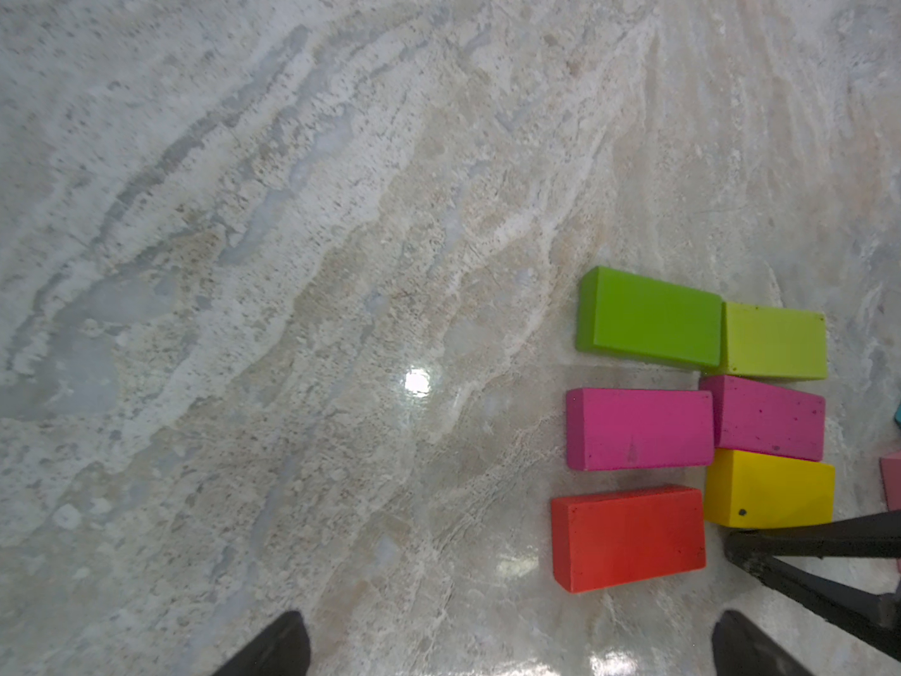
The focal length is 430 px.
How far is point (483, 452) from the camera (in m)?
0.158
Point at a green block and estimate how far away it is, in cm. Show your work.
Position in the image: (651, 320)
Endpoints: (644, 359), (656, 280)
Size in pixels = sqrt((656 - 644)**2 + (359 - 280)**2) = 80 px
True size ~ 3.0 cm
Depth = focal length * true size / size in pixels = 430 * 3.0 / 80 = 16.1 cm
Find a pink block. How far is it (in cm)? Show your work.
Position in the image: (626, 428)
Endpoints: (639, 390), (640, 467)
Size in pixels = sqrt((640 - 639)**2 + (467 - 390)**2) = 77 px
True size ~ 2.8 cm
Depth = focal length * true size / size in pixels = 430 * 2.8 / 77 = 15.6 cm
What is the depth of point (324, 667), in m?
0.136
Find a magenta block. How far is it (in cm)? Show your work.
Position in the image: (765, 418)
Endpoints: (756, 451), (766, 383)
Size in pixels = sqrt((766 - 756)**2 + (451 - 383)**2) = 69 px
True size ~ 2.8 cm
Depth = focal length * true size / size in pixels = 430 * 2.8 / 69 = 17.4 cm
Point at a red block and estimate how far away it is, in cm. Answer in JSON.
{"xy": [626, 536], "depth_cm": 15.9}
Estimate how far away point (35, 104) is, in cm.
12.1
